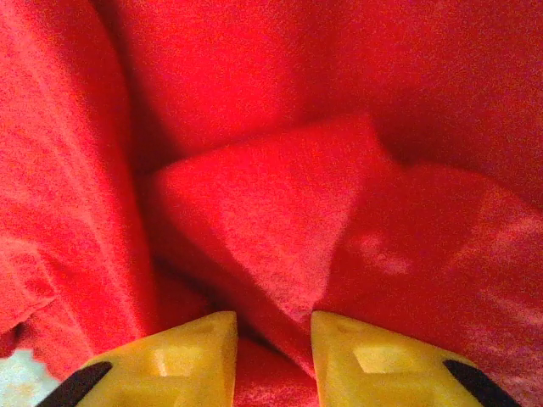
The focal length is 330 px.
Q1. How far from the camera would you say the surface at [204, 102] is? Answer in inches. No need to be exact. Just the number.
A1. 3

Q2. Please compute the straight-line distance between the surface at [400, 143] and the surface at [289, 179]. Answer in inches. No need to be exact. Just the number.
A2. 1

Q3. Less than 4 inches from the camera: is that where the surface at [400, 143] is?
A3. Yes.

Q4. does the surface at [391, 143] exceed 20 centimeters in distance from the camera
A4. No.

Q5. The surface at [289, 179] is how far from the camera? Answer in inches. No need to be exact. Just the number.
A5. 3

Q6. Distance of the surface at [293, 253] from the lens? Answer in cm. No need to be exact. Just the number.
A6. 8

